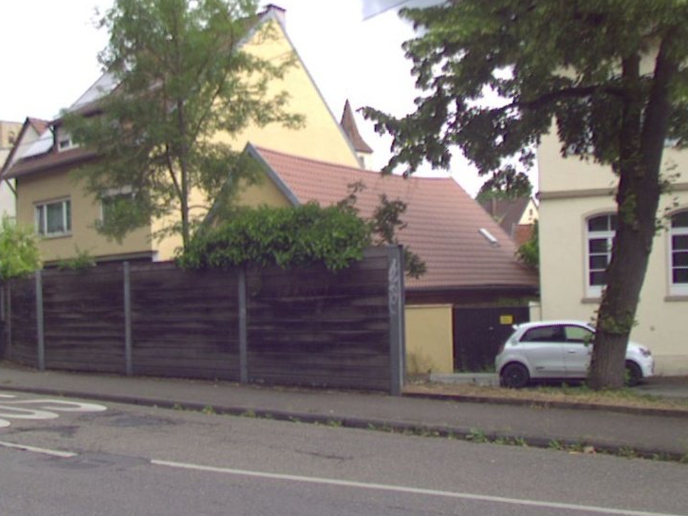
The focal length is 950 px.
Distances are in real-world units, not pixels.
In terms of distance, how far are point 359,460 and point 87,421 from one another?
479 centimetres

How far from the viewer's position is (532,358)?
23.1 meters

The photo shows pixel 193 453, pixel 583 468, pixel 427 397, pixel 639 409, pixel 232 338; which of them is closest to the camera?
pixel 583 468

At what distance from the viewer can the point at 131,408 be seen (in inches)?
536

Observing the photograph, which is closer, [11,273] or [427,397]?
[427,397]

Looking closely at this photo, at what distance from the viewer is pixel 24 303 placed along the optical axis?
66.5ft

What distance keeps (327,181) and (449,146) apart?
15331mm

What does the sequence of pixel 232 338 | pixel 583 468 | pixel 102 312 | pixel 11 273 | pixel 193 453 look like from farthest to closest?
pixel 11 273, pixel 102 312, pixel 232 338, pixel 193 453, pixel 583 468

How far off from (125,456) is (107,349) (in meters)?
8.23

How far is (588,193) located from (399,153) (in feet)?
37.7

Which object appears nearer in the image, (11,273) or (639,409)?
(639,409)

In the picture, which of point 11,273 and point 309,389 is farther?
point 11,273

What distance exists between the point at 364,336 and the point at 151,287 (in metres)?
4.90

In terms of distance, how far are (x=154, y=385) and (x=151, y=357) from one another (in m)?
1.01

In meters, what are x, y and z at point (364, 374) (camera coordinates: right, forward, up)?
(0.28, 13.70, -1.64)

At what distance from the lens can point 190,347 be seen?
16063 millimetres

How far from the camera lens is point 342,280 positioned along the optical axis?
14.0 metres

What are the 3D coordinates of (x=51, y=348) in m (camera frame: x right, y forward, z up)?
(-5.96, 18.66, -1.79)

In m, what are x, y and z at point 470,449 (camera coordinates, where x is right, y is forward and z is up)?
(1.25, 9.74, -1.89)

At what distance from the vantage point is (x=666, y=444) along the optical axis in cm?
924

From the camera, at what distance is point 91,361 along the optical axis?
1792 centimetres

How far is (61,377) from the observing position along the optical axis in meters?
18.0

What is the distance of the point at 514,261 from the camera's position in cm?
3757
